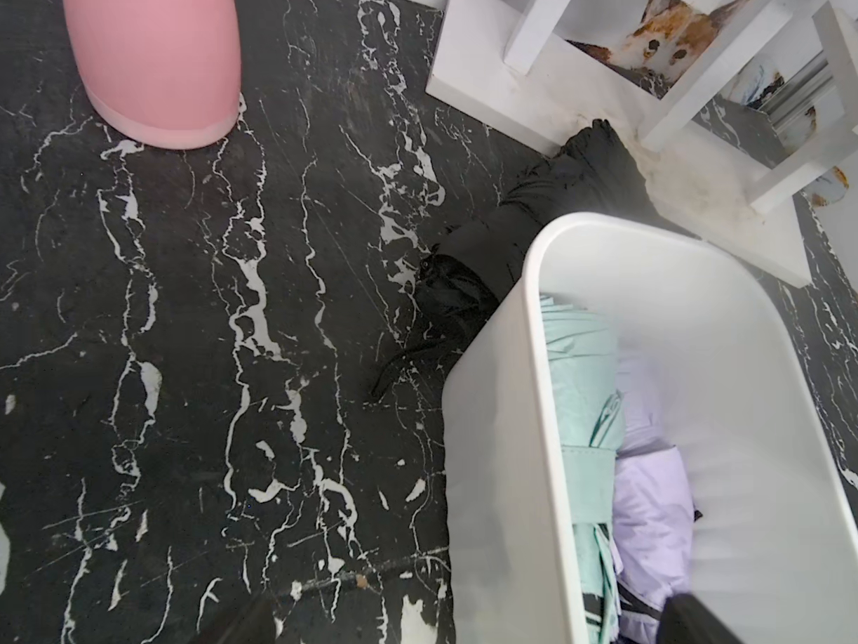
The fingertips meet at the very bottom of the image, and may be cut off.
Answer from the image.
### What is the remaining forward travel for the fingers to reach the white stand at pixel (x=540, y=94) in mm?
425

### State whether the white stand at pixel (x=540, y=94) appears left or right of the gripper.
right

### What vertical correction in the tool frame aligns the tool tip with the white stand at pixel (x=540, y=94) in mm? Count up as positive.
+90

